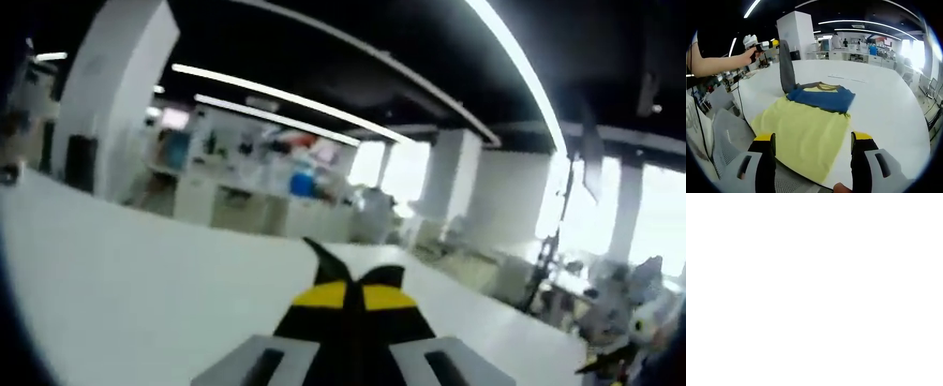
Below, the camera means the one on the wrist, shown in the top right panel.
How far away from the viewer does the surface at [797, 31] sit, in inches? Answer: 89.6 in, roughly.
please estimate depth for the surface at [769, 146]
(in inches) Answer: 2.8 in, roughly.
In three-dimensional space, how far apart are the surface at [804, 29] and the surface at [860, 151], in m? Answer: 3.520 m
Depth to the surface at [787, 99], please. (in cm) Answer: Around 42.4 cm.
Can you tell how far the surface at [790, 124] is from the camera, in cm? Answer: Its depth is about 28.7 cm.
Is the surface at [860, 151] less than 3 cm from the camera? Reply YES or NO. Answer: NO
